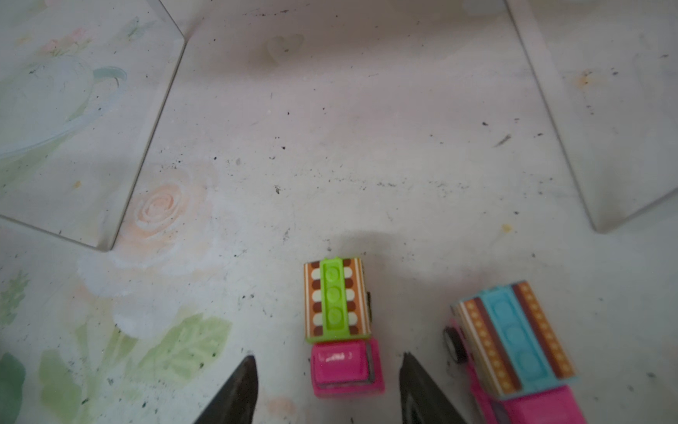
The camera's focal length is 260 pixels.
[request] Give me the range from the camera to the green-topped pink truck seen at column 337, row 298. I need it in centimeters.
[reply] ~9.9 centimeters
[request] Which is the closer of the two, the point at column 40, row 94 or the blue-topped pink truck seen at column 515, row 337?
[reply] the blue-topped pink truck seen at column 515, row 337
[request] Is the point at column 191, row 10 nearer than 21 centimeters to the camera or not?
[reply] nope
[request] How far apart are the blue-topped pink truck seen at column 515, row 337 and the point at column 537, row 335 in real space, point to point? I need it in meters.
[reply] ~0.007 meters
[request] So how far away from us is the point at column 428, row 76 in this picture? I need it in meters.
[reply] ~0.181 meters
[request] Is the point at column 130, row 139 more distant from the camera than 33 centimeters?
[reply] nope
